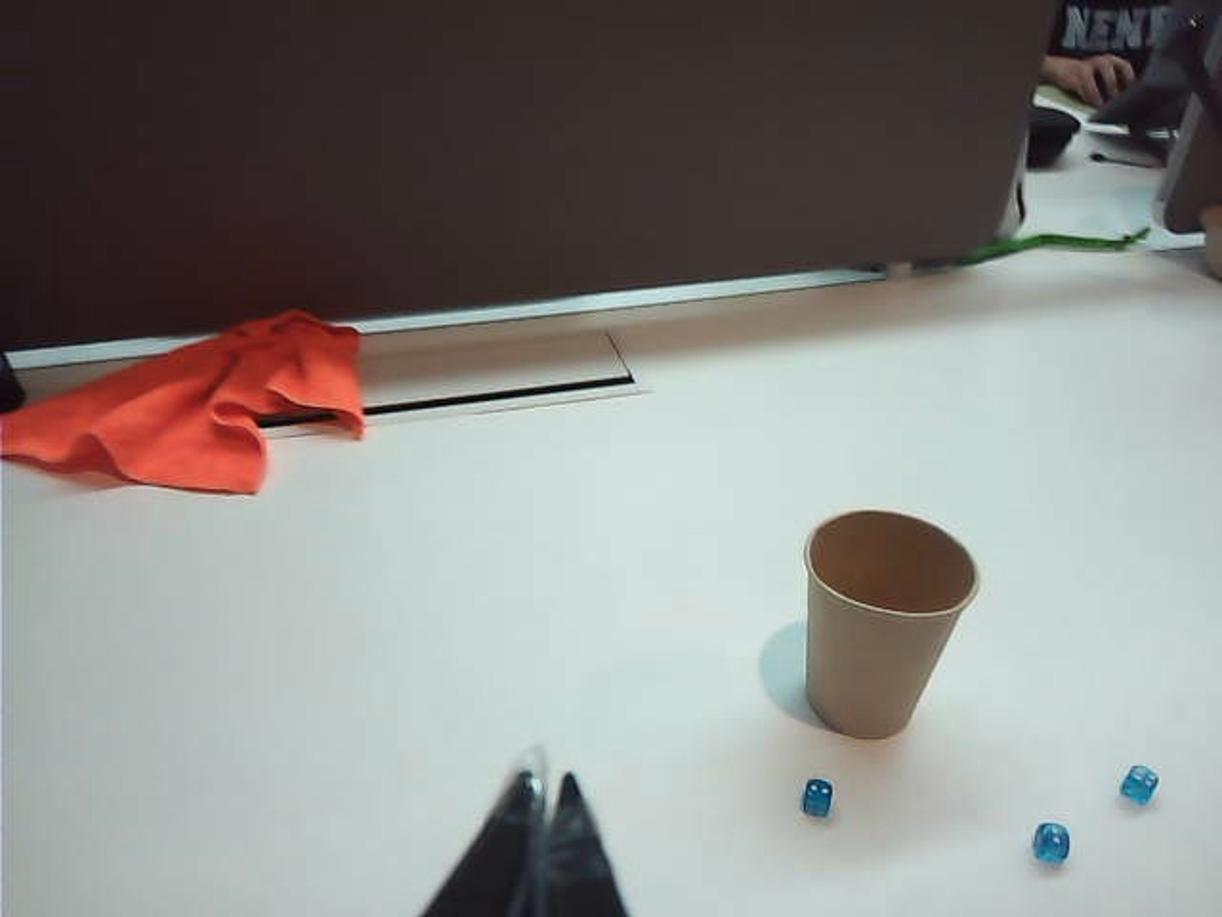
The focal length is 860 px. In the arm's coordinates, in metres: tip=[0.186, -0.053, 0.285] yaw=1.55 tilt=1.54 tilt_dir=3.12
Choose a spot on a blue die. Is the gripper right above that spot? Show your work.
Blue die: pixel (816, 801)
Where the gripper would land: below the picture
Gap right in the picture ≈ 0.083 m
Gap up in the picture ≈ 0.193 m
Picture right, in the arm's axes = (cos(yaw), sin(yaw)) = (cos(1.55), sin(1.55)) = (0.021, 1.000)
Picture up, in the arm's axes = (-sin(yaw), cos(yaw)) = (-1.000, 0.021)
Move = gap right × picture right + gap up × picture up = 0.083 × (0.021, 1.000) + 0.193 × (-1.000, 0.021) = (-0.191, 0.087) m
Goal = tip + move = (0.186, -0.053) + (-0.191, 0.087) = (-0.005, 0.034) m
Length of the move = √((-0.191)² + 0.087²) = 0.210 m
Lined up (within 0.02 m)? 0.210 ≥ 0.02, so no
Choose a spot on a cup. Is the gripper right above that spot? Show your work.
Cup: pixel (888, 577)
Where the gripper would land: below the picture
Gap right in the picture ≈ 0.131 m
Gap up in the picture ≈ 0.283 m
Picture right, in the arm's axes = (cos(yaw), sin(yaw)) = (cos(1.55), sin(1.55)) = (0.021, 1.000)
Picture up, in the arm's axes = (-sin(yaw), cos(yaw)) = (-1.000, 0.021)
Move = gap right × picture right + gap up × picture up = 0.131 × (0.021, 1.000) + 0.283 × (-1.000, 0.021) = (-0.280, 0.137) m
Goal = tip + move = (0.186, -0.053) + (-0.280, 0.137) = (-0.094, 0.084) m
Length of the move = √((-0.280)² + 0.137²) = 0.312 m
Lined up (within 0.02 m)? 0.312 ≥ 0.02, so no
